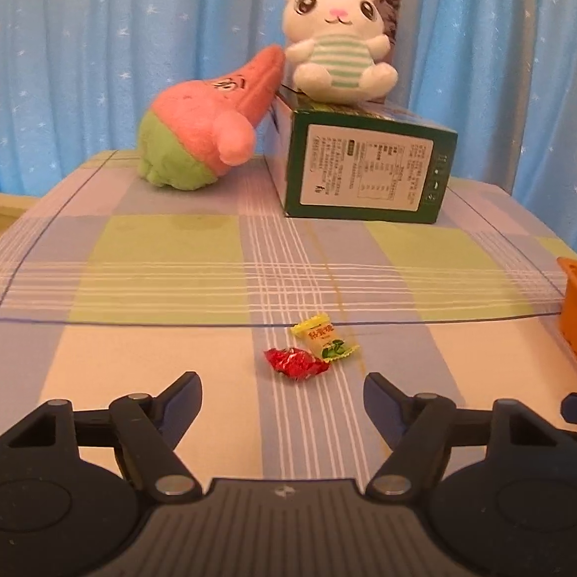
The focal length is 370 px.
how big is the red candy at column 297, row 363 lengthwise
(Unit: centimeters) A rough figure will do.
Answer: 4 cm
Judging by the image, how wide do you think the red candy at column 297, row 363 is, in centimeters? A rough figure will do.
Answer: 2 cm
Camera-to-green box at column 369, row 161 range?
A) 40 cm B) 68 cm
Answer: A) 40 cm
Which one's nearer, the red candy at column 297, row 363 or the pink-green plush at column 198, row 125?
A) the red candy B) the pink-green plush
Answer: A) the red candy
